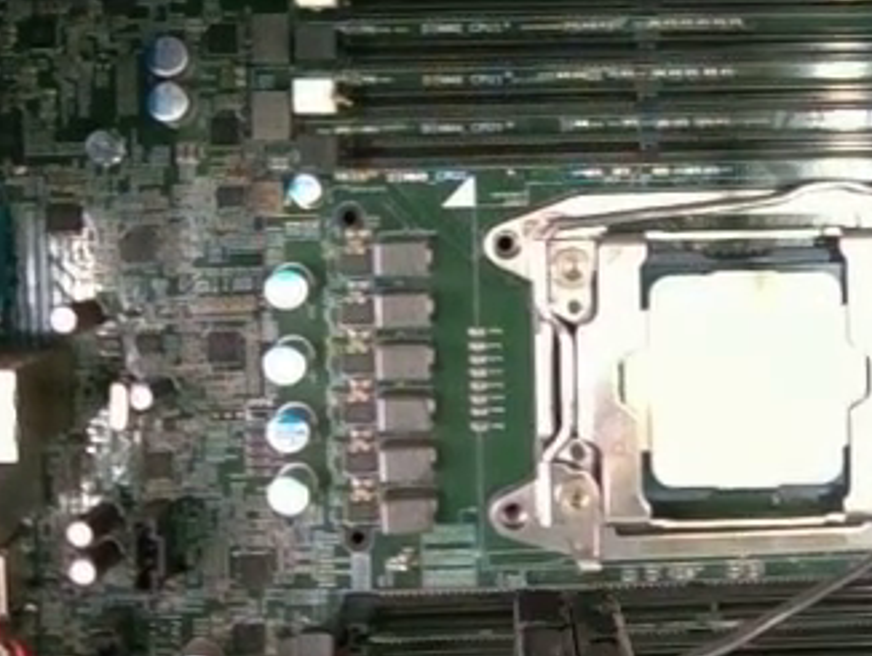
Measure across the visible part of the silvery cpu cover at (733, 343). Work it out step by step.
Physical size: about 7.6 cm
Edge pixels: (725, 193), (745, 559)
Size in the image = sqrt((745 - 725)^2 + (559 - 193)^2) = 367 px
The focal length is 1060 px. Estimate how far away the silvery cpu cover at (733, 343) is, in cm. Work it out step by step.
Depth = focal length * physical size / size in the image = 1060 * 7.6 / 367 = 22.0 cm
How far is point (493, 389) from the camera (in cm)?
21.8
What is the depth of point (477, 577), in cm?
21.9
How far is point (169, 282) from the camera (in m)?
0.22
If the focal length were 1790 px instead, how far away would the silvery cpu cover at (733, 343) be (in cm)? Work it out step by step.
Depth = focal length * physical size / size in the image = 1790 * 7.6 / 367 = 37.1 cm
